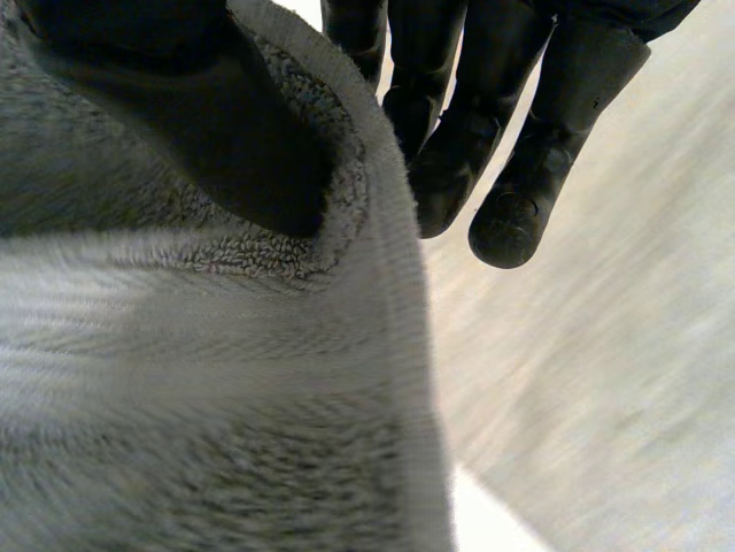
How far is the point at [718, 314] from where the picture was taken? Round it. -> 16 inches
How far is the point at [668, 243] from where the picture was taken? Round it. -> 17 inches
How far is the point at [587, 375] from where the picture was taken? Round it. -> 17 inches
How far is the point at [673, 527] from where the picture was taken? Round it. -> 15 inches
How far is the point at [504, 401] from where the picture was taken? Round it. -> 19 inches
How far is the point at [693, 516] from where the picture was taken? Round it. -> 15 inches
